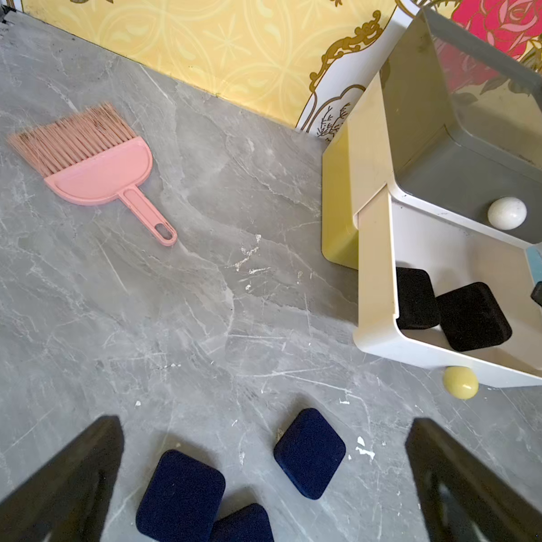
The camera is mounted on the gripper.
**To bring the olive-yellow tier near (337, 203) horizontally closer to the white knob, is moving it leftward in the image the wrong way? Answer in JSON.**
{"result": "yes"}

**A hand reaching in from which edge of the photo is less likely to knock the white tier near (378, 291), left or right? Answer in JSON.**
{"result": "left"}

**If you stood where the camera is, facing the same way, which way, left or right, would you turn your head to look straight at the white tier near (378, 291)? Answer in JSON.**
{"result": "right"}

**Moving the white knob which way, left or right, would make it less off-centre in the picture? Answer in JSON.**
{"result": "left"}

